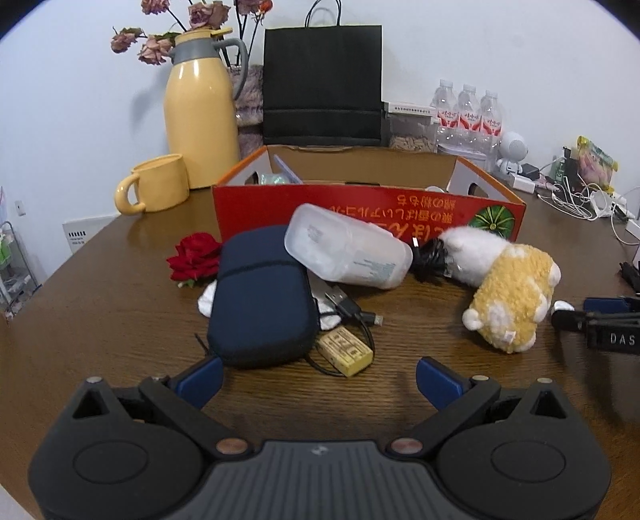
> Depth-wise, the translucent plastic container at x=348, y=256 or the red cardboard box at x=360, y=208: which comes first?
the translucent plastic container
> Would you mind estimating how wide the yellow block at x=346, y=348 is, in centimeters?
approximately 2.4 cm
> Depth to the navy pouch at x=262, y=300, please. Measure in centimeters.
approximately 19.1 cm
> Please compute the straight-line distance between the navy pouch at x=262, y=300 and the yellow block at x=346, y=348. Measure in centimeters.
approximately 6.2 cm
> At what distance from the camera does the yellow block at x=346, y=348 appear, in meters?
approximately 0.184 m
